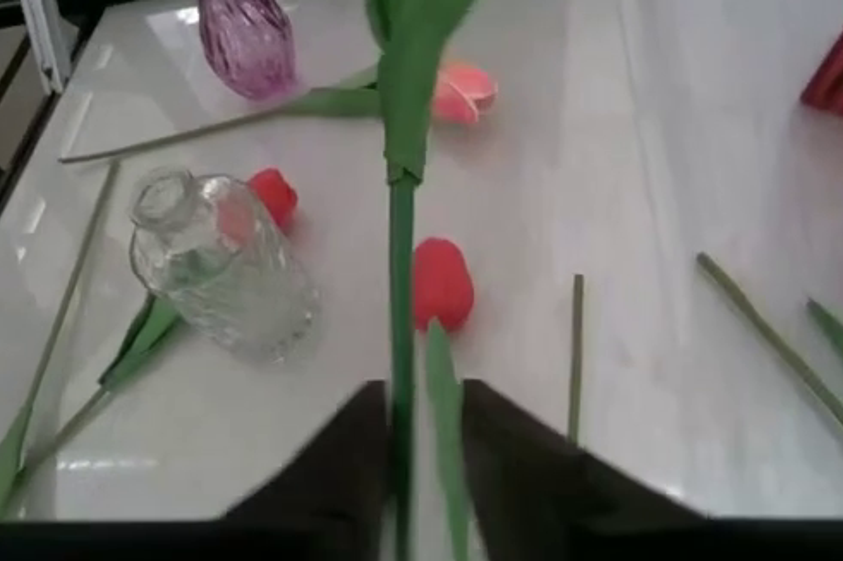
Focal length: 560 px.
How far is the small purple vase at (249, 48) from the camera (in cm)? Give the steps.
Actual size: about 5.7 cm
Opposite edges: (204, 52), (292, 46)
Size in pixels = sqrt((292 - 204)^2 + (52 - 46)^2) = 88 px
Depth = focal length * actual size / size in pixels = 560 * 5.7 / 88 = 36.3 cm
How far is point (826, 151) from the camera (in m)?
0.268
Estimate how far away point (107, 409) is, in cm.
30.9
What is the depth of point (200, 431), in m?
0.288
